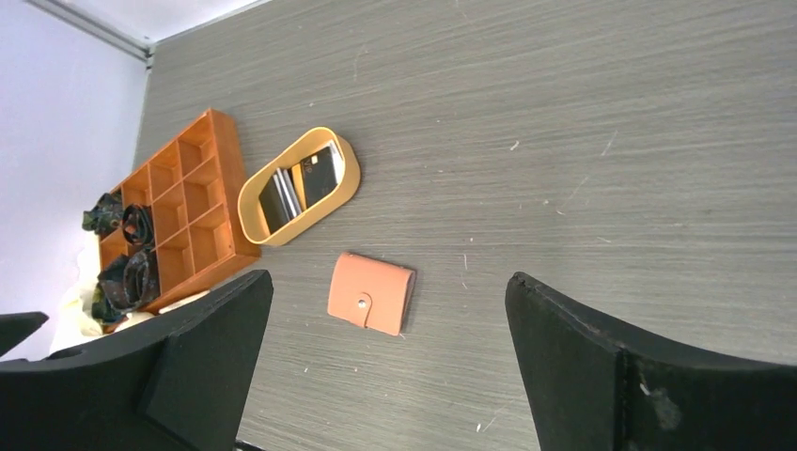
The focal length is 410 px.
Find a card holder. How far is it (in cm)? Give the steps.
Location: (372, 286)
Edge pixels: (360, 326), (378, 260)
Size in the image = √((378 − 360)² + (326 − 260)²) = 68 px
Actual size ≈ 8.0 cm
Distance from the camera = focal length × actual size / size in the image = 410 × 8.0 / 68 = 48.2 cm
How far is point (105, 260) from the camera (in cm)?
73.8
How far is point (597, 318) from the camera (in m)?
0.10
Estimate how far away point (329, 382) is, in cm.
51.0
